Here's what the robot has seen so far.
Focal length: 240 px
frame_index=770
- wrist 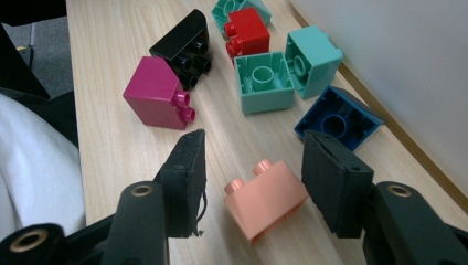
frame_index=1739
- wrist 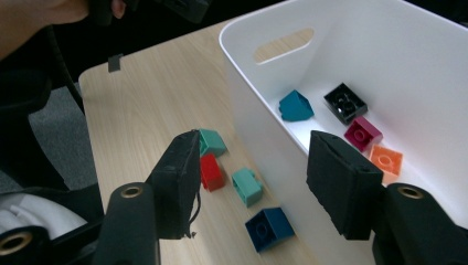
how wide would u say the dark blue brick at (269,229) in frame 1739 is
Roughly 40 mm
